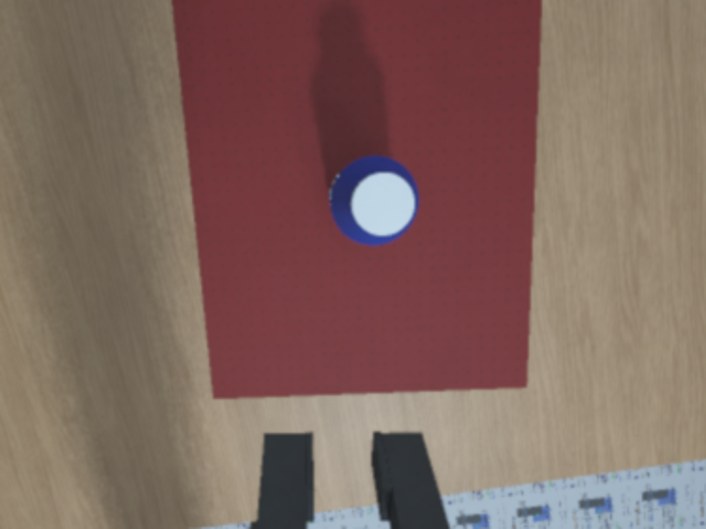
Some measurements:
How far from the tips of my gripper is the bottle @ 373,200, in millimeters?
154

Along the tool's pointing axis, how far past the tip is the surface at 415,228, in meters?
0.299

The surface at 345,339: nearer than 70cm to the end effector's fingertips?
Yes

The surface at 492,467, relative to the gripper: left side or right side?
right

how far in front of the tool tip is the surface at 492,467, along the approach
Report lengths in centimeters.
23.7

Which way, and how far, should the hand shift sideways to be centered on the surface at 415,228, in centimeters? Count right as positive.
8.2

